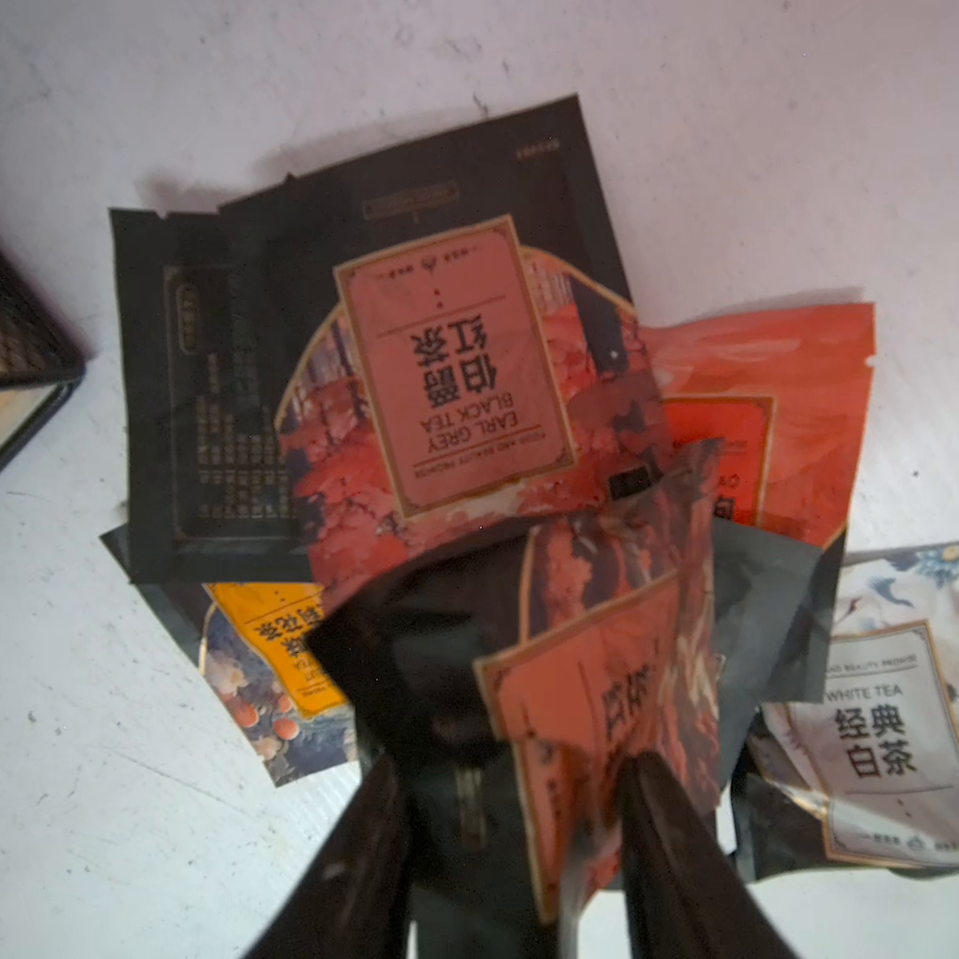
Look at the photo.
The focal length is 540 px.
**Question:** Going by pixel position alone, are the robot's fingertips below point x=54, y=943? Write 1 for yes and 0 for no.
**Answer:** 0.

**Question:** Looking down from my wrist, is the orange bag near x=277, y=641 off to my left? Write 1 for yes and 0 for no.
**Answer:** 1

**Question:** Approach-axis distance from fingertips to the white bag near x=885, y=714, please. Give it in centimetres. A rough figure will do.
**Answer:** Around 4 centimetres forward.

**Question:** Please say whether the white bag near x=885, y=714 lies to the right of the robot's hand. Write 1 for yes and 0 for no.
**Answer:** 1

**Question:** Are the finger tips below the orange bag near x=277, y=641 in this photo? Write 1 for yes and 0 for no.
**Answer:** 1.

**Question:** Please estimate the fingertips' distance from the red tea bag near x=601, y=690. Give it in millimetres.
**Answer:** Approximately 30 millimetres.

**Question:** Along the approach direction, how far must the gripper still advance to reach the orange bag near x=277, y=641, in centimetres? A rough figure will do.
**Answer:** About 5 centimetres along the axis.

